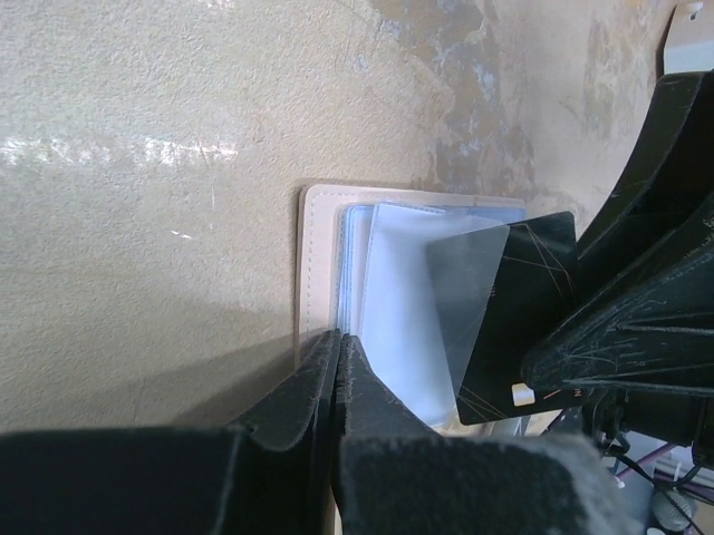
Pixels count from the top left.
Direction check: does moving the black card located at <518, 311> to the card holder located at <324, 268> mean going left or right in the image?
left
Along the gripper's pointing axis, does a displacement of 0.36 inches bring the fingertips beyond the plane level with the black card located at <518, 311>? Return a boolean.
false
